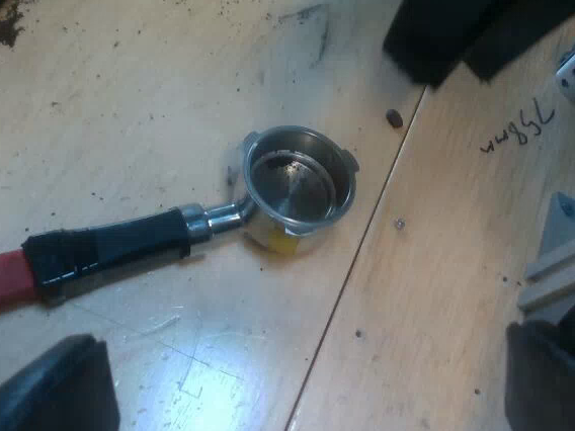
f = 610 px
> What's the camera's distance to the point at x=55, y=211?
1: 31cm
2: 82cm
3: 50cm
1
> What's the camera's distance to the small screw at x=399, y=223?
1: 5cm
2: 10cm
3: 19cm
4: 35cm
4
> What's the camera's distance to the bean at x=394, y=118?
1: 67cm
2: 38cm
2
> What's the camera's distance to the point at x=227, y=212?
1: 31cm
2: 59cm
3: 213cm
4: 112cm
1
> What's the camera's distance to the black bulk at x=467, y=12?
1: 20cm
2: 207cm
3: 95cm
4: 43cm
1
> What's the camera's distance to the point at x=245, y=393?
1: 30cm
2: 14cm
1
